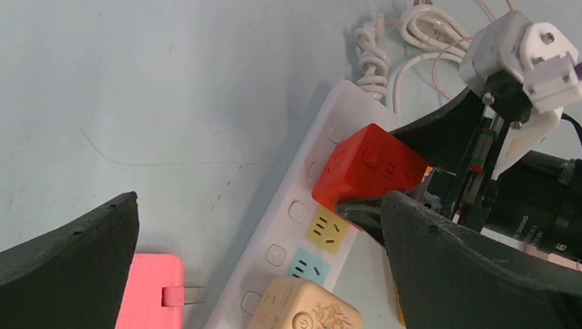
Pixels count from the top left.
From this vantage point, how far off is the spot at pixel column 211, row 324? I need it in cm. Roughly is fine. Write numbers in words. Thirty-two centimetres
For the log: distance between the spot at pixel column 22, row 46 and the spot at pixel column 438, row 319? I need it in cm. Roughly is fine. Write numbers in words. Thirty-seven centimetres
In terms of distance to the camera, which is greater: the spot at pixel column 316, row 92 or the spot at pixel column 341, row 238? The spot at pixel column 316, row 92
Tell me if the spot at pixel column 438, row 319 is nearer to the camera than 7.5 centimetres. No
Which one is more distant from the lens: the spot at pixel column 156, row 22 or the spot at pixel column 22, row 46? The spot at pixel column 156, row 22
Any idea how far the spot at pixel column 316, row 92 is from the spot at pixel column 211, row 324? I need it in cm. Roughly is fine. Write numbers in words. Twenty-four centimetres
